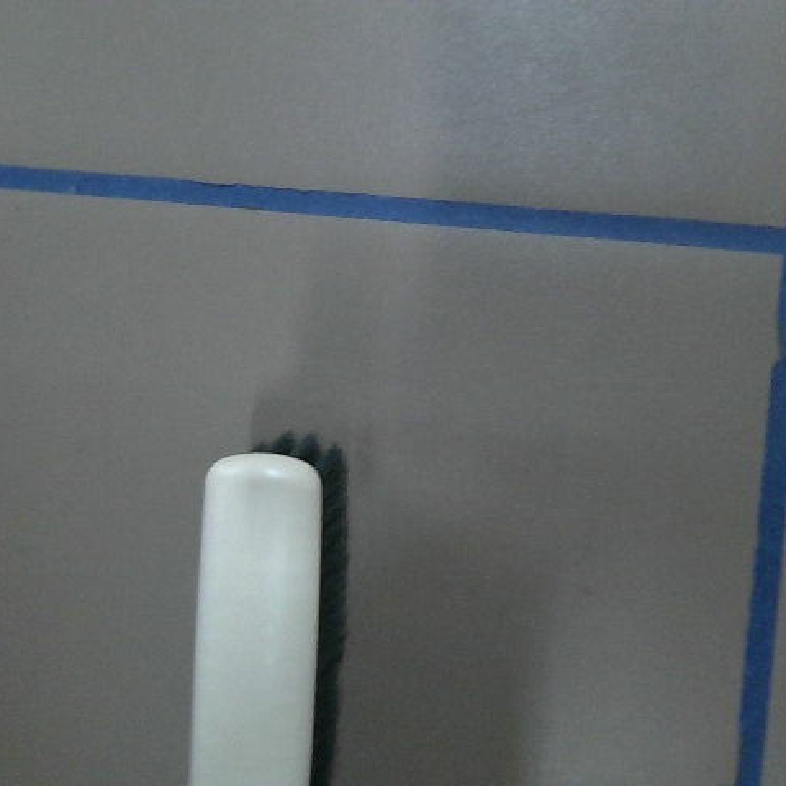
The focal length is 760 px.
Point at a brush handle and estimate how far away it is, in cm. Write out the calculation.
Position in the image: (261, 531)
Opposite edges: (196, 618), (316, 623)
Size in the image = √((316 - 196)² + (623 - 618)²) = 120 px
Physical size ≈ 3.9 cm
Distance = focal length × physical size / size in the image = 760 × 3.9 / 120 = 24.7 cm
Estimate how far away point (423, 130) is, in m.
0.299
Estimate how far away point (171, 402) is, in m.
0.308
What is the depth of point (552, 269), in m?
0.290
